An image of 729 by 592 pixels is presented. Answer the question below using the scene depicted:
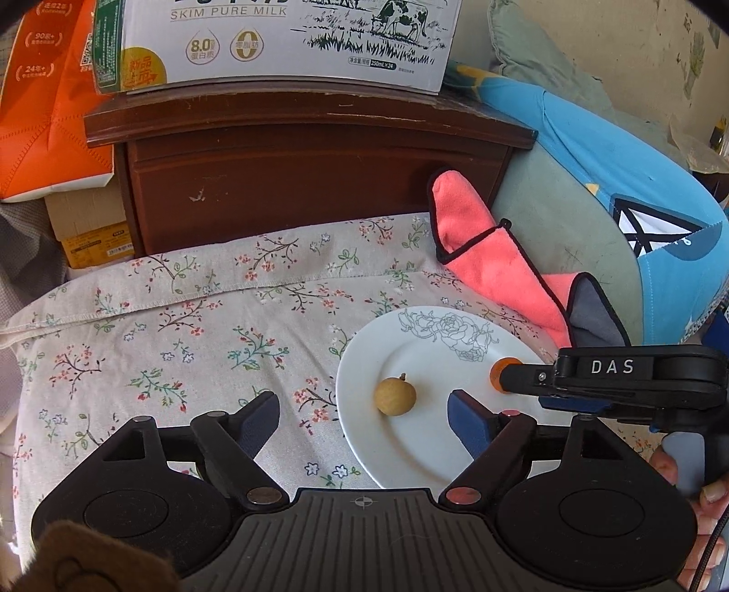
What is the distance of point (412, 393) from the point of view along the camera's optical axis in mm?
228

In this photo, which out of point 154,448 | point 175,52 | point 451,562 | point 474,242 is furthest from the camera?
point 474,242

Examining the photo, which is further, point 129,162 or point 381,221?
point 381,221

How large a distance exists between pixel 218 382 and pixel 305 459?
0.280ft

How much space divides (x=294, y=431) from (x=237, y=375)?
6.1cm

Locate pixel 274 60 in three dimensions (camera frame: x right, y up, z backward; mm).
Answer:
(-85, 237, -243)

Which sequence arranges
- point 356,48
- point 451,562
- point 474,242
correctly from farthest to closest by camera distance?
point 474,242 > point 356,48 > point 451,562

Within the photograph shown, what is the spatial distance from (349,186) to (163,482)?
32.4cm

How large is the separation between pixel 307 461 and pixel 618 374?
0.602ft

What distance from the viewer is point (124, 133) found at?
18.5 cm

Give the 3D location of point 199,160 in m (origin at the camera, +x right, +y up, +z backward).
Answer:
(-0.143, 0.133, -0.245)

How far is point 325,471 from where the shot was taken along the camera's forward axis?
0.201 m

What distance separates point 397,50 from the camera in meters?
0.280

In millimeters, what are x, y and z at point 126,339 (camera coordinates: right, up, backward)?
(-205, -21, -238)

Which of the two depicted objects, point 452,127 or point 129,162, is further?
point 452,127

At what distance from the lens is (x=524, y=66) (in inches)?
19.21

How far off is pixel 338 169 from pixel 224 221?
122mm

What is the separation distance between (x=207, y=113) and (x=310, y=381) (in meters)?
0.223

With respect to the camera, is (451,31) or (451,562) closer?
(451,562)

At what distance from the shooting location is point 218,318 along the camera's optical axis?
0.901ft

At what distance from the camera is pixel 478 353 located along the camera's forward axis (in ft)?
0.976

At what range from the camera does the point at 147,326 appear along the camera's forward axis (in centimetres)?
25.3

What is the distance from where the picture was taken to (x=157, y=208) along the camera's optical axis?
0.257 meters
